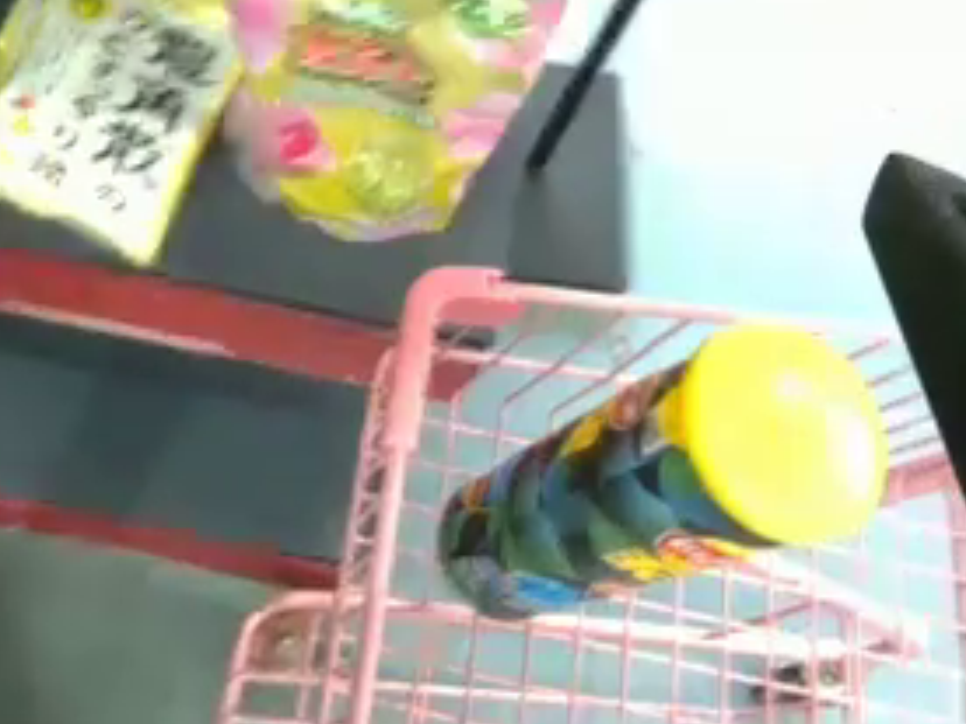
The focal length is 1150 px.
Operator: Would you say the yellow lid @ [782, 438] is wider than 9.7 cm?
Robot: no
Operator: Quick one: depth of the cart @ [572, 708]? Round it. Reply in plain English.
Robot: It's 101 cm away.
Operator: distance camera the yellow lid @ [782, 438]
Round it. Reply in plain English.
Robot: The camera is 35 cm from the yellow lid @ [782, 438].
